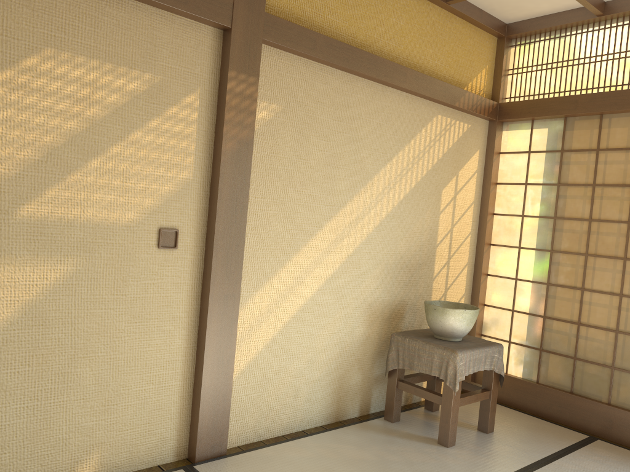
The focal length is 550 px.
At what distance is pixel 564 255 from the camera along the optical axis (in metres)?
4.02

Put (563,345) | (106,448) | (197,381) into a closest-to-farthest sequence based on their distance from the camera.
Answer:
(106,448)
(197,381)
(563,345)

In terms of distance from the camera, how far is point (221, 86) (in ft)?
9.12

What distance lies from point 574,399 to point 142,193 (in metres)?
3.25

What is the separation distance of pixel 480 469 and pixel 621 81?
2.76m

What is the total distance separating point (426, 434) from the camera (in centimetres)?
347

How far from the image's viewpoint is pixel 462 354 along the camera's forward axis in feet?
10.8

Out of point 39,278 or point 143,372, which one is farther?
point 143,372

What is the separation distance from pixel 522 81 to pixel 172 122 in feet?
9.70

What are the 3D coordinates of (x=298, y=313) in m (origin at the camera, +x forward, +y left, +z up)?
(3.27, 0.10, -0.47)

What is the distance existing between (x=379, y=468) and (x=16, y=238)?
212 centimetres

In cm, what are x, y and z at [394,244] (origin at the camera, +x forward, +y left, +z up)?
(380, -55, -6)

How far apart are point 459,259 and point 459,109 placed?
116 centimetres

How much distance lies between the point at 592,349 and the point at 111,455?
3.18 m

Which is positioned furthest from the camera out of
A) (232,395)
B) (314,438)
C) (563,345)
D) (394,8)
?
(563,345)

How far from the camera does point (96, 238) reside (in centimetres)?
246

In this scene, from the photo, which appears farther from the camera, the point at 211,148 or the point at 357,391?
the point at 357,391

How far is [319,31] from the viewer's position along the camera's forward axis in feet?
10.5

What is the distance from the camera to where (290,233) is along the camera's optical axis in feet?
10.4

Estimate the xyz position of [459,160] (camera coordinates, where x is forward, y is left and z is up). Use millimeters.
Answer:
(4217, -1120, 587)

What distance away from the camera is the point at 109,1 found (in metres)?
2.41

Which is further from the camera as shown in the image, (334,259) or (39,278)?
(334,259)

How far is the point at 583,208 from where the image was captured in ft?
12.9
